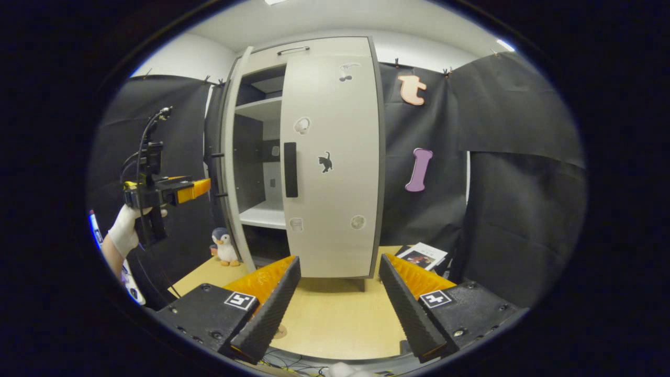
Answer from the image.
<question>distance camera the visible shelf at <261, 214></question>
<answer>around 0.590 m</answer>
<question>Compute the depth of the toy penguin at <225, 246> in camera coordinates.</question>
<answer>around 0.609 m</answer>
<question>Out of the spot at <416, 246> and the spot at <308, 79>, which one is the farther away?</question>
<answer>the spot at <416, 246></answer>
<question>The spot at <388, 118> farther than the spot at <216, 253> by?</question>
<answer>around 0.179 m</answer>
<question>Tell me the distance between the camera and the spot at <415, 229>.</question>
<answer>around 1.000 m</answer>
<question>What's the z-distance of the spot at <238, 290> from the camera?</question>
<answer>around 0.075 m</answer>
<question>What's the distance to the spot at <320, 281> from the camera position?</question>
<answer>around 0.614 m</answer>
